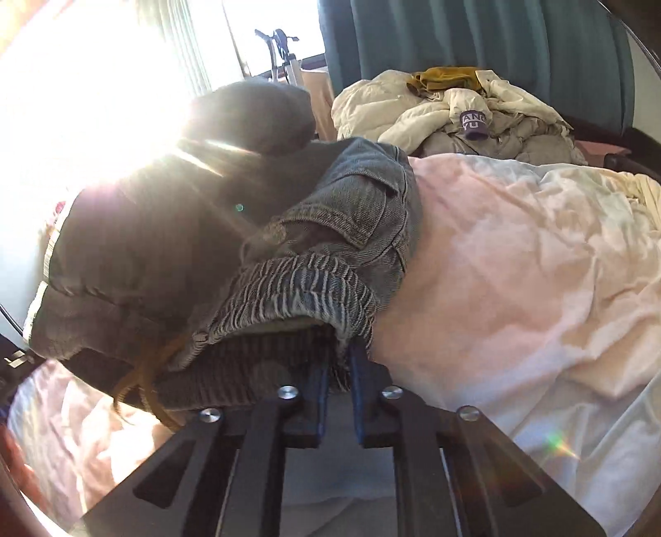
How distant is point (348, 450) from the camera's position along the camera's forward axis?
0.11 meters

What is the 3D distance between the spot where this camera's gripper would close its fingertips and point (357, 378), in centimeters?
4.4

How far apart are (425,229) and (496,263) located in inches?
2.82

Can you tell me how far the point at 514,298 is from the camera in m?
0.15

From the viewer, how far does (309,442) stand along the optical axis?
64 millimetres

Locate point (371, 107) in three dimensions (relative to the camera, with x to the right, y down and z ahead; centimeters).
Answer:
(11.7, -56.4, 69.9)

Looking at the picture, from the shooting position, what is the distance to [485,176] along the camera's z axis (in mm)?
250

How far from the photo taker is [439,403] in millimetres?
120

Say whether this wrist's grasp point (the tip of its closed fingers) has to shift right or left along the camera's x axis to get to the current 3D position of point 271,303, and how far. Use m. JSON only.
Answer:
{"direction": "left", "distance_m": 0.028}

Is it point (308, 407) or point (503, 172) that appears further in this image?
point (503, 172)

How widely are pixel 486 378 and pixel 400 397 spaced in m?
0.08

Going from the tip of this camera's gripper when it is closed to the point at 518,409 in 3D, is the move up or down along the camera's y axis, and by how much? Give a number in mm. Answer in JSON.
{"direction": "down", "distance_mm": 36}

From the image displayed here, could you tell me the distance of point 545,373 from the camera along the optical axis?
0.336 feet

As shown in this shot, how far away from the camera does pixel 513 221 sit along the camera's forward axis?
19.5cm

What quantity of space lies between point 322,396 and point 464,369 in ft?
0.32

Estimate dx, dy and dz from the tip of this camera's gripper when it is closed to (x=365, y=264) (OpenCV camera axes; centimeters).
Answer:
(1.5, -4.4, 1.1)

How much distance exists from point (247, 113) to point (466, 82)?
781 millimetres

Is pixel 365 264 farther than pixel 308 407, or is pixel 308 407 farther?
pixel 365 264

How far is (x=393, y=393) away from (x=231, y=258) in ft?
0.41

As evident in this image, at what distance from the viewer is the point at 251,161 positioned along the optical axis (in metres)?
0.17

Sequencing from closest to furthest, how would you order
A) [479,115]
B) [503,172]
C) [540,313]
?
1. [540,313]
2. [503,172]
3. [479,115]

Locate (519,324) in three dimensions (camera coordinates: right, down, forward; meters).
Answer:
(0.124, 0.031, 0.137)

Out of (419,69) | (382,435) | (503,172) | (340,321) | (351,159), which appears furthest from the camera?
(419,69)

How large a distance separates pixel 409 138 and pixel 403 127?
46mm

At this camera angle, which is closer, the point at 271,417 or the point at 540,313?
the point at 271,417

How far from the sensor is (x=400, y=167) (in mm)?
192

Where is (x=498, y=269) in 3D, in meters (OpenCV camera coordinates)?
(0.126, -0.006, 0.168)
